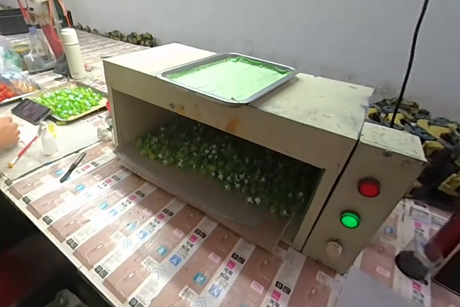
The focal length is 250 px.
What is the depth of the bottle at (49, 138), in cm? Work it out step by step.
Opposite edges: (42, 121), (53, 154)
Physical size across the line of sight ≈ 10.4 cm
Size in pixels = √((53 - 42)² + (154 - 121)²) = 35 px
Distance = focal length · physical size / size in pixels = 250 · 10.4 / 35 = 74.3 cm
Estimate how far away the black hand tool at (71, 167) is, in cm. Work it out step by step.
Opposite edges: (84, 152), (60, 183)
Physical size across the line of sight ≈ 11.4 cm
Size in pixels = √((84 - 60)² + (183 - 152)²) = 39 px
Distance = focal length · physical size / size in pixels = 250 · 11.4 / 39 = 73.1 cm
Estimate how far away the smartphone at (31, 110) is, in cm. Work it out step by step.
Opposite edges: (16, 104), (45, 119)
Physical size across the line of sight ≈ 12.0 cm
Size in pixels = √((45 - 16)² + (119 - 104)²) = 33 px
Distance = focal length · physical size / size in pixels = 250 · 12.0 / 33 = 90.9 cm
